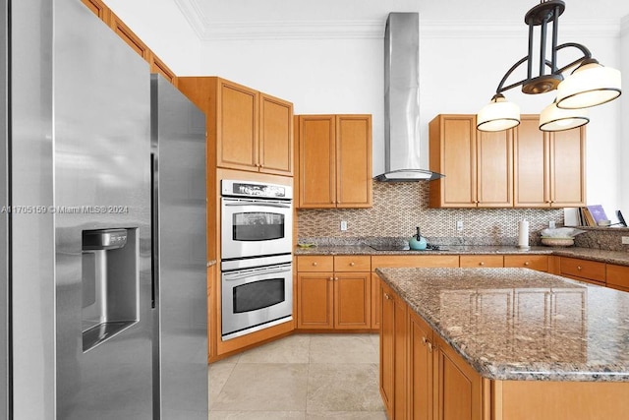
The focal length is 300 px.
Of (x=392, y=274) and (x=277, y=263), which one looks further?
(x=277, y=263)

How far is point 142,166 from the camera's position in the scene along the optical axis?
0.92m

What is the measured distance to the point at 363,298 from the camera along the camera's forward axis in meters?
3.18

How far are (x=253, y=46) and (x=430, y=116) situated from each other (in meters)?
2.37

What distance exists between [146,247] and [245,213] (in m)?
1.81

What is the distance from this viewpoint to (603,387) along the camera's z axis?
2.36 ft

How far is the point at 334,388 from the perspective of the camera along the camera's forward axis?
223cm

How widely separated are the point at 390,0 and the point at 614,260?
325 centimetres

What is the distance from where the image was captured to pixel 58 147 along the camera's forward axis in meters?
0.63

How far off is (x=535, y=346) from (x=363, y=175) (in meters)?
2.75

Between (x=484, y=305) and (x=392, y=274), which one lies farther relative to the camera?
(x=392, y=274)

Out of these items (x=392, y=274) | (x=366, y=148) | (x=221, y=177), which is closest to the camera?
(x=392, y=274)

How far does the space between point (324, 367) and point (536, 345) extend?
2.05m

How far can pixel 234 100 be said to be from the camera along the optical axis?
274cm

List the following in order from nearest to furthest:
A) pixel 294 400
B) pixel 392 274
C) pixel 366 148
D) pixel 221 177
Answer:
pixel 392 274 → pixel 294 400 → pixel 221 177 → pixel 366 148

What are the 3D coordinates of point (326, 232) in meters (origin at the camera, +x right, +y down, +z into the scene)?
(0.15, 0.28, 3.75)

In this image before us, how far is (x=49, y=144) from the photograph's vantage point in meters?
0.61

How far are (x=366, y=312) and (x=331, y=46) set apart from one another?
10.4ft

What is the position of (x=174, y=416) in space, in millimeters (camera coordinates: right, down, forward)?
(-548, 807, 1180)

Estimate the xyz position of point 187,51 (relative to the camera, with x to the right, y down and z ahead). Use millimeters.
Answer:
(-1400, -1740, 3318)

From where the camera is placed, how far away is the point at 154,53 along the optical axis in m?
2.67

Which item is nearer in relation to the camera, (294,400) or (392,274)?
(392,274)

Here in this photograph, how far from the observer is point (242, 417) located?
76.3 inches
